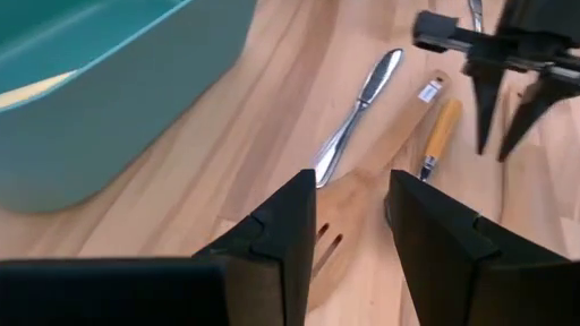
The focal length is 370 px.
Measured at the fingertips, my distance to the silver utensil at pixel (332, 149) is 7.9 inches.
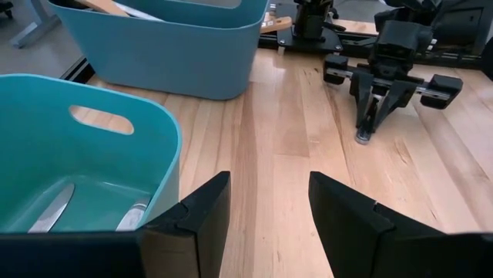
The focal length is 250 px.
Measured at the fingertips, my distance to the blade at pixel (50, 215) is 9.5 inches.
